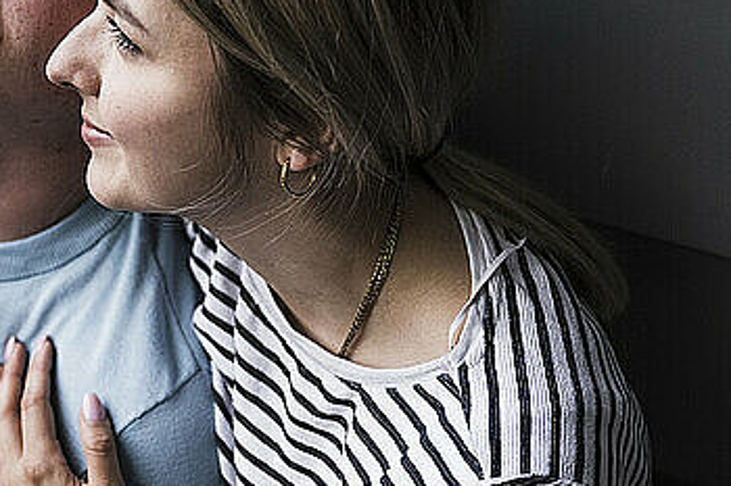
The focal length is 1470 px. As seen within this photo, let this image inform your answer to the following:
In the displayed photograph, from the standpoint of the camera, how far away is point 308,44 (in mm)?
973

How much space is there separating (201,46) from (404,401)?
0.97ft

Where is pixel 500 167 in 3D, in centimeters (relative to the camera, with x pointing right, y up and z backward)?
(11, 6, -122)

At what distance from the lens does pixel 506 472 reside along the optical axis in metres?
1.01

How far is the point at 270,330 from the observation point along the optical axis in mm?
1185

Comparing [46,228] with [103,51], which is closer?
[103,51]

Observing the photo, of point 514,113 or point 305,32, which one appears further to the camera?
point 514,113

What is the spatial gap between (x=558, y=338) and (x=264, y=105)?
0.27 metres

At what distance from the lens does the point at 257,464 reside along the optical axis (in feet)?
3.94

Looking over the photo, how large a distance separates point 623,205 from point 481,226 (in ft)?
0.69

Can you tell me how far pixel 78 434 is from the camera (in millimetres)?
1228

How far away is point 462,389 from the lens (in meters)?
1.04

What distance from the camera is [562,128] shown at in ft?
4.22

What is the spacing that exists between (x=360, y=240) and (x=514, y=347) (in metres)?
0.15

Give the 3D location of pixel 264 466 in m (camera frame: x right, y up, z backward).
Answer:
(-0.08, -0.18, -1.20)

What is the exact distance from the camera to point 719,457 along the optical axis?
136cm

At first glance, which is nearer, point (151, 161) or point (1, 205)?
point (151, 161)

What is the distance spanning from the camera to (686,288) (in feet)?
4.26

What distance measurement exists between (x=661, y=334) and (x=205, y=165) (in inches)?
19.8

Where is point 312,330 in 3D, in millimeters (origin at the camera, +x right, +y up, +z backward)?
(-42, -69, -1159)

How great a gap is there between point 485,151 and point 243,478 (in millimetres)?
374
